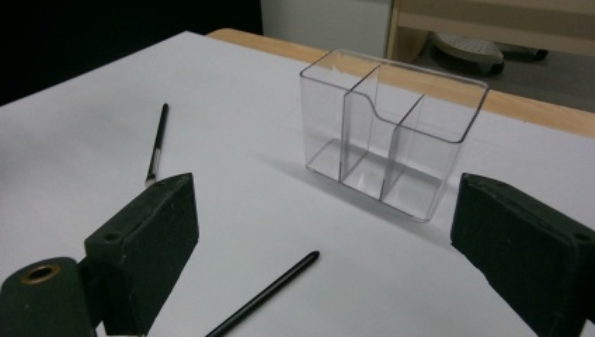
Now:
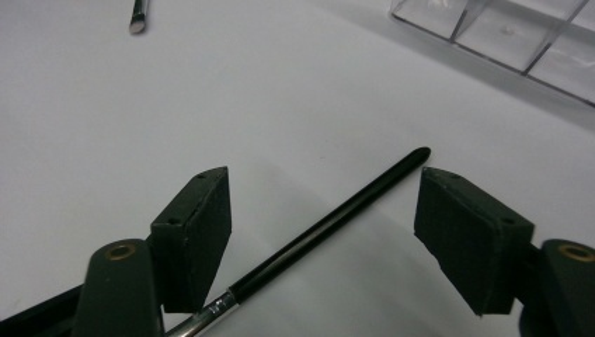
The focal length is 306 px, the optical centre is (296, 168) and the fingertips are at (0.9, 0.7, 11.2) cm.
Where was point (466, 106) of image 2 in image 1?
[344, 223]
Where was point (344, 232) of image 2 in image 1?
[262, 308]
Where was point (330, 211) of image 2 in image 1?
[255, 296]
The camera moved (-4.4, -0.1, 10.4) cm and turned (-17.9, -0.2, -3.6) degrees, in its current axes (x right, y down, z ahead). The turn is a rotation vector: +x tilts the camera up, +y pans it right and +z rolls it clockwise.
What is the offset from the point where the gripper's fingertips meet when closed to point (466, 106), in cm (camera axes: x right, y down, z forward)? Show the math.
Same point in image 1: (344, 223)
Lens distortion: small
Corrected for the turn = (344, 223) rotated by (17.9, 0.2, 3.6) degrees = (344, 130)
Disparity in x = 344 - 466 = -122 px
Pixels from centre = 344 - 296 = 48 px
Depth = (focal length * move right - pixels from centre * move ahead) / disparity = (306 * (-4.4) - 48 * 10.4) / (-122) = (-1346.4 - 499.2) / (-122) = -1845.6 / (-122) = 15.1 cm
Right of the camera = (x - centre x) * depth / focal length = (466 - 296) * 15.1 / 306 = 8.4 cm
Down from the camera = (y - centre y) * depth / focal length = (106 - 168) * 15.1 / 306 = -3.1 cm
From the fingertips = (right, down, depth) - fingertips = (8.4, -3.1, 15.1) - (0.9, 0.7, 11.2) = (7.5, -3.8, 3.9) cm
Between the fingers? no
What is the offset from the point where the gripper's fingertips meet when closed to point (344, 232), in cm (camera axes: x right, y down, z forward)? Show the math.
Same point in image 1: (262, 308)
Lens distortion: small
Corrected for the turn = (262, 308) rotated by (17.9, 0.2, 3.6) degrees = (261, 202)
Disparity in x = 261 - 344 = -83 px
Pixels from centre = 261 - 296 = -35 px
Depth = (focal length * move right - pixels from centre * move ahead) / disparity = (306 * (-4.4) - (-35) * 10.4) / (-83) = (-1346.4 - (-364)) / (-83) = -982.4 / (-83) = 11.8 cm
Right of the camera = (x - centre x) * depth / focal length = (344 - 296) * 11.8 / 306 = 1.9 cm
Down from the camera = (y - centre y) * depth / focal length = (232 - 168) * 11.8 / 306 = 2.5 cm
From the fingertips = (right, down, depth) - fingertips = (1.9, 2.5, 11.8) - (0.9, 0.7, 11.2) = (1.0, 1.8, 0.6) cm
Between the fingers? no
